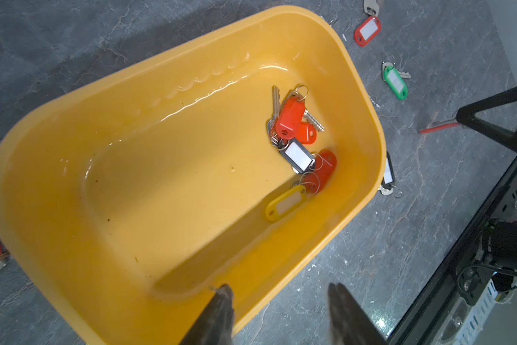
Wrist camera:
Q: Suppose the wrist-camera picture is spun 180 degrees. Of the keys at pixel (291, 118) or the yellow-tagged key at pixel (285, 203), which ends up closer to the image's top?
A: The yellow-tagged key
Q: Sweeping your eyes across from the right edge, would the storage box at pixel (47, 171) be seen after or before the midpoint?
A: After
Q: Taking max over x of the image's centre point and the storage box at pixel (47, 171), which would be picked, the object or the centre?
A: The centre
